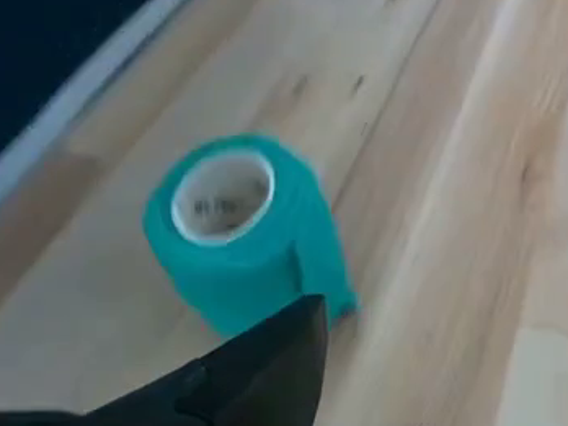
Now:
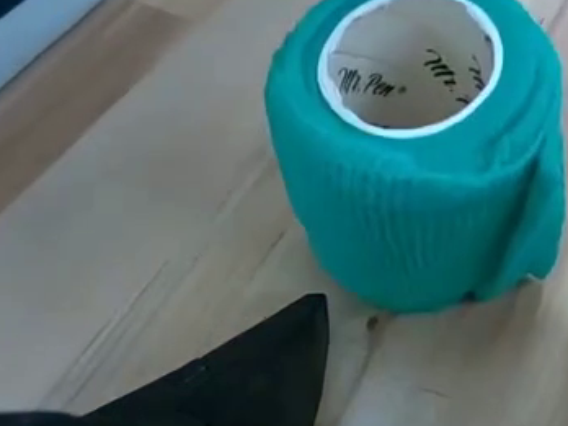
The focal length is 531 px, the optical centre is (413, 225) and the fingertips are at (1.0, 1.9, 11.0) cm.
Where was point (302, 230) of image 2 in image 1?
[195, 309]
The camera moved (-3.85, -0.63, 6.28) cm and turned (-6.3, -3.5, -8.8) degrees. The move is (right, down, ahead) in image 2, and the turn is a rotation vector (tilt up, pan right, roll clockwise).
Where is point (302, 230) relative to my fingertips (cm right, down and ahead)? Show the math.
Same point in image 1: (195, 309)
Lens distortion: small
Corrected for the turn = (195, 309) rotated by (6.3, 3.5, 8.8) degrees = (228, 218)
Disparity in x = 228 - 302 = -74 px
Pixels from centre = 228 - 413 = -185 px
Depth = (focal length * move right - pixels from centre * move ahead) / disparity = (531 * (-3.85) - (-185) * 6.28) / (-74) = (-2044.35 - (-1161.8)) / (-74) = -882.55 / (-74) = 11.9 cm
Right of the camera = (x - centre x) * depth / focal length = (302 - 413) * 11.9 / 531 = -2.5 cm
Down from the camera = (y - centre y) * depth / focal length = (230 - 225) * 11.9 / 531 = 0.1 cm
Offset = (right, down, depth) - fingertips = (-2.5, 0.1, 11.9) - (1.0, 1.9, 11.0) = (-3.5, -1.8, 0.9) cm
Would closing now pinch that exact spot? maybe
